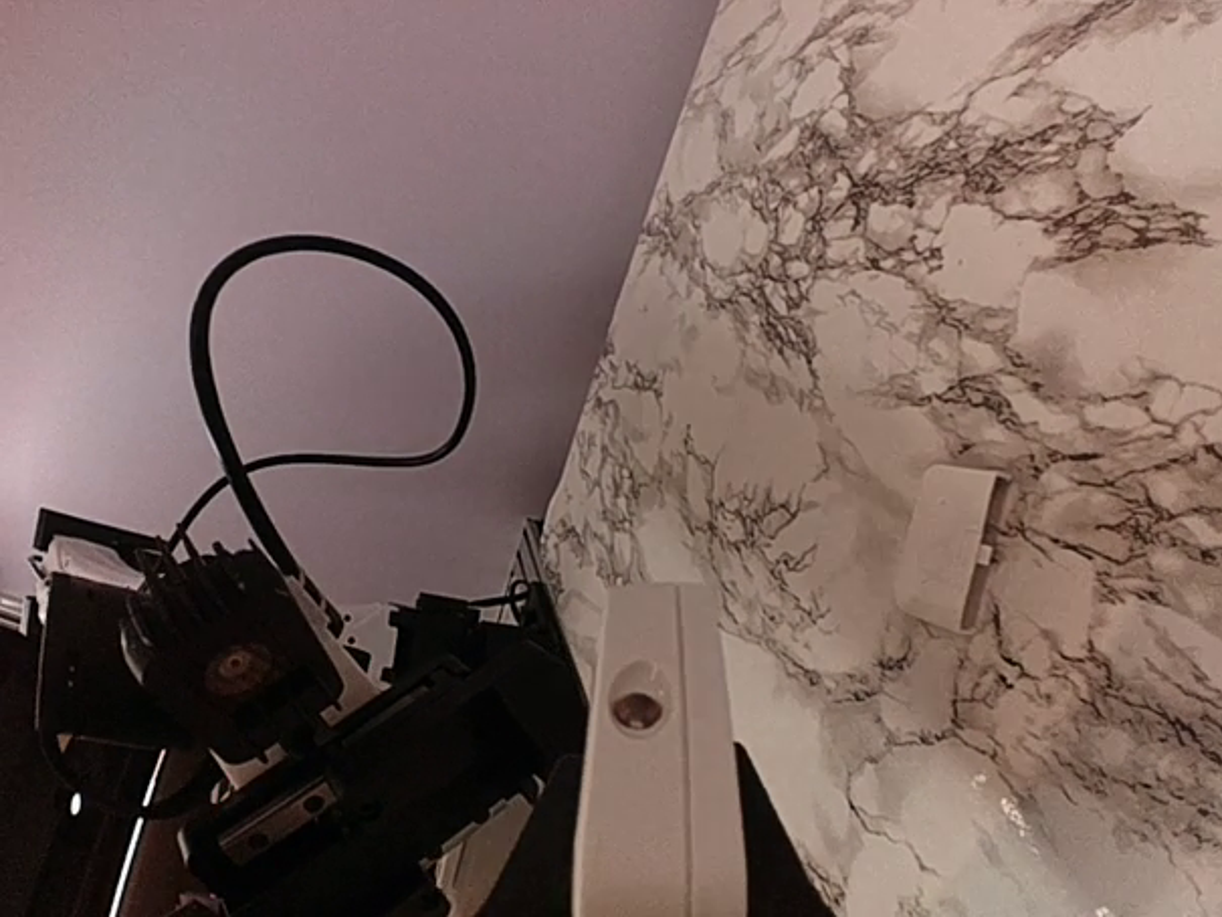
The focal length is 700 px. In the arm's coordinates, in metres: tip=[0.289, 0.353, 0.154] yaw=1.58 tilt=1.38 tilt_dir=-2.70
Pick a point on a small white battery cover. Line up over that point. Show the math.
Small white battery cover: pixel (944, 562)
Going straight down, the gripper lands at: (1125, 746)
Gap right in the picture ≈ -0.043 m
Gap up in the picture ≈ 0.077 m
Picture right, in the arm's axes = (cos(yaw), sin(yaw)) = (cos(1.58), sin(1.58)) = (-0.009, 1.000)
Picture up, in the arm's axes = (-sin(yaw), cos(yaw)) = (-1.000, -0.009)
Move = gap right × picture right + gap up × picture up = -0.043 × (-0.009, 1.000) + 0.077 × (-1.000, -0.009) = (-0.077, -0.044) m
Target = tip + move = (0.289, 0.353) + (-0.077, -0.044) = (0.212, 0.309) m
Length of the move = √((-0.077)² + (-0.044)²) = 0.089 m
Lined up before the move (within 0.02 m)? 0.089 ≥ 0.02, so no
